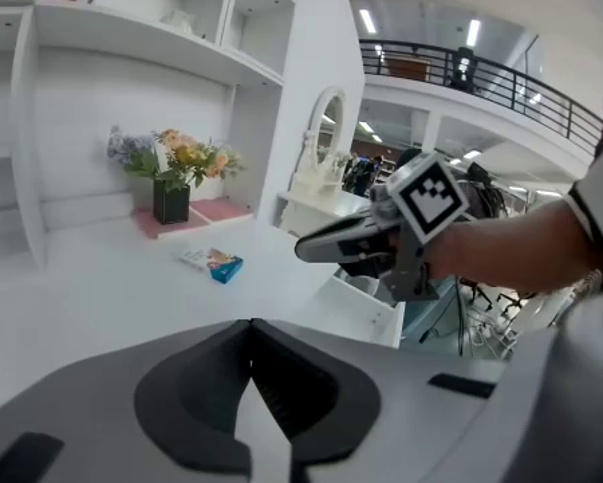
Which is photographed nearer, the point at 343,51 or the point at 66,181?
the point at 66,181

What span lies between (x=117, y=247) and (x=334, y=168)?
1.766 m

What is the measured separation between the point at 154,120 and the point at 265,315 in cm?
66.2

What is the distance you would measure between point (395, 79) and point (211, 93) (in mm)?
4112

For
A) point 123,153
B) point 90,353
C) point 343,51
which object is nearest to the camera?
point 90,353

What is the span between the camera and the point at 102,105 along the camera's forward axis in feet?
0.988

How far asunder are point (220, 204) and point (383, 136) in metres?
5.406

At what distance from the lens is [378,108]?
400.4 cm

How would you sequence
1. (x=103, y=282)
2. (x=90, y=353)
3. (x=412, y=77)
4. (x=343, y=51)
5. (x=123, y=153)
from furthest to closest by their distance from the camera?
(x=412, y=77), (x=343, y=51), (x=123, y=153), (x=103, y=282), (x=90, y=353)

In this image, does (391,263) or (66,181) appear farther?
(66,181)

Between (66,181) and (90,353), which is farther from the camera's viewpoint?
(66,181)

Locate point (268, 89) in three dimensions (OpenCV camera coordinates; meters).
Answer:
(-0.092, -0.544, 0.605)

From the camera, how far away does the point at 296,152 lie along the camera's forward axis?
129.9 cm

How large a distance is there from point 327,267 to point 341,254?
0.398m

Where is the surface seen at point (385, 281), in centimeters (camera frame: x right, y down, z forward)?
(10.3, 4.8, 24.9)

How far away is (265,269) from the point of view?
510 mm

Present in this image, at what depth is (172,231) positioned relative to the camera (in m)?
0.488

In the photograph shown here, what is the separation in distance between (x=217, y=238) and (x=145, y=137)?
37.2 centimetres

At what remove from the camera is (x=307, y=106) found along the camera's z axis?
1.180m

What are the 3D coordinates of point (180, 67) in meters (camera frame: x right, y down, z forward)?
(-0.356, -0.565, 0.433)

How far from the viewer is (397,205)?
0.208 metres

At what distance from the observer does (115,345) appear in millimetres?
196

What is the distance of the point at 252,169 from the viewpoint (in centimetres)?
73.8
